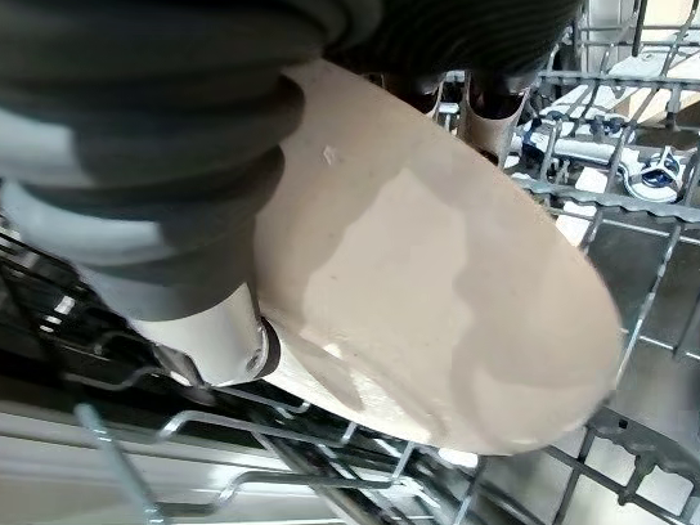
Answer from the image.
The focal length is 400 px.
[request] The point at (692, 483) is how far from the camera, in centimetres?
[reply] 15.2
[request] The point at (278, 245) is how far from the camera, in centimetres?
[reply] 8.6
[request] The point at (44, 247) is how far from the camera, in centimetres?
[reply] 5.9
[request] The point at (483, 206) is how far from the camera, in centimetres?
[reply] 8.2
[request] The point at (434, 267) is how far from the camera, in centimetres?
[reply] 8.5
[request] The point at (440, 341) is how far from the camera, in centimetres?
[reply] 9.8
